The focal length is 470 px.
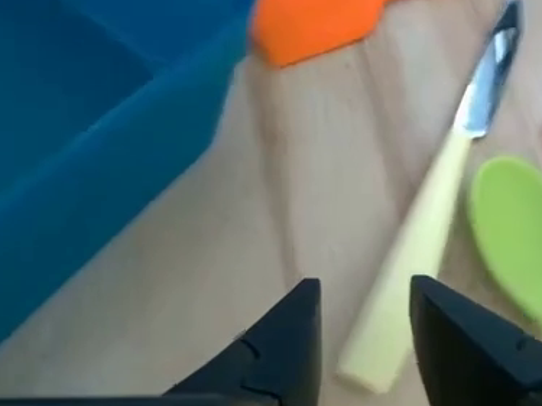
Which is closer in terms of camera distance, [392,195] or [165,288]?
[165,288]

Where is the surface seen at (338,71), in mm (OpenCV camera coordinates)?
(28, -54, 193)

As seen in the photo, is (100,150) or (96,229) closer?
(100,150)

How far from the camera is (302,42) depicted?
19.2 centimetres

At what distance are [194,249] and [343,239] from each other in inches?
1.98

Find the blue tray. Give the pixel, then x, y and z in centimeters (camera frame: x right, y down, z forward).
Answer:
(12, 106), at (-8.7, -3.3, 16.8)

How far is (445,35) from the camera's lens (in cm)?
21.0

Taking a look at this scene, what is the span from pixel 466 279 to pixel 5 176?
0.157m

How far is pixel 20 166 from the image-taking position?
15.8 cm

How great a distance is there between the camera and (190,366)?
0.456ft

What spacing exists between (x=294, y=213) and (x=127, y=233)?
0.055 m

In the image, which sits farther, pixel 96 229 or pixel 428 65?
pixel 428 65

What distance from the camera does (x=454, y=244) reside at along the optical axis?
0.165 meters

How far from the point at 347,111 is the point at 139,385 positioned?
0.397 ft

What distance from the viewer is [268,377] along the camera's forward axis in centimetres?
6.2

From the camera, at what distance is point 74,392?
0.133 metres

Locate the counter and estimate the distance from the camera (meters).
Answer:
(214, 221), 0.159 meters

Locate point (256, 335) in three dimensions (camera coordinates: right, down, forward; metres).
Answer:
(-0.002, 0.021, 0.075)

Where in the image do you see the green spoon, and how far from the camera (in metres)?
(529,247), 0.154 metres

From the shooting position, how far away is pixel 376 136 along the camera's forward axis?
0.594 ft

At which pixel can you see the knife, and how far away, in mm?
(440, 214), 161 mm
